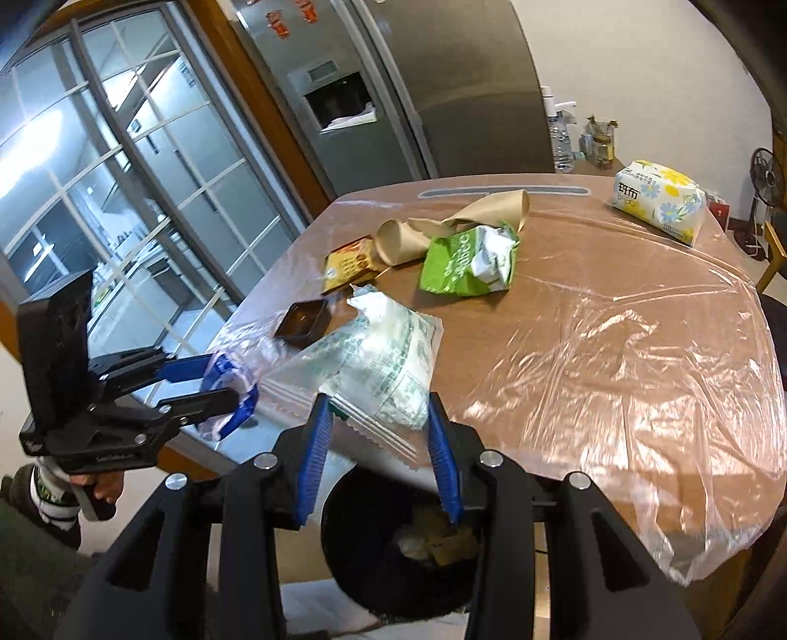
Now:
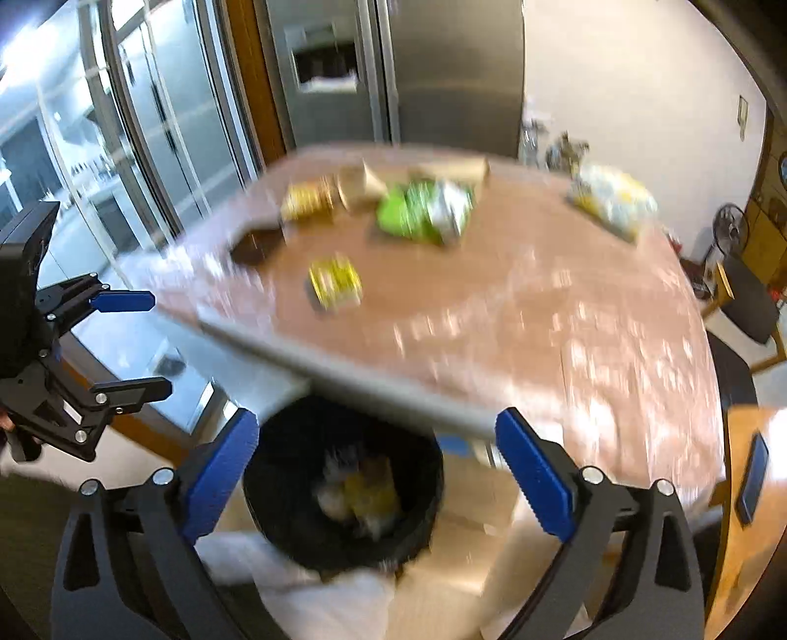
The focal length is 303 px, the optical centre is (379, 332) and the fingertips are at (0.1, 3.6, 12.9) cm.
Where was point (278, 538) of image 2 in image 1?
[352, 585]
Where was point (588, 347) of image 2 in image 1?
[651, 390]
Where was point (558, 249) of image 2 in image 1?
[611, 273]
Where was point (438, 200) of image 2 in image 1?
[480, 250]
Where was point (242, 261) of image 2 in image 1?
[291, 341]
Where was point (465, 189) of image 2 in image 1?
[506, 229]
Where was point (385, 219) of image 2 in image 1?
[429, 278]
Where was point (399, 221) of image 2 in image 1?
[444, 278]
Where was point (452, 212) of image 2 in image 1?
[496, 262]
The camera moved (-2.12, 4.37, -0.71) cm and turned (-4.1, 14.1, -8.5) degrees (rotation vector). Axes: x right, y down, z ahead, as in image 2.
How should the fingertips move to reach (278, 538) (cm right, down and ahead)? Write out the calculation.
Match in image 1: (352, 585)
Lens distortion: too large to triangulate
Estimated depth: about 27.1 cm
Right of the camera: about -11.5 cm
Down from the camera: about 23.4 cm
Offset = (right, down, depth) - fingertips = (-11.5, 23.4, 27.1) - (0.1, 3.6, 12.9) = (-11.6, 19.8, 14.2) cm
Between the fingers? no
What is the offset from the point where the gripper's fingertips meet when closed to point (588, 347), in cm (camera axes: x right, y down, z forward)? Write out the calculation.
Match in image 1: (651, 390)
Lens distortion: too large to triangulate
Estimated depth: about 19.7 cm
Right of the camera: about 16.5 cm
Down from the camera: about 1.2 cm
Offset = (right, down, depth) - fingertips = (16.5, 1.2, 19.7) - (0.1, 3.6, 12.9) = (16.4, -2.4, 6.8) cm
Between the fingers? no
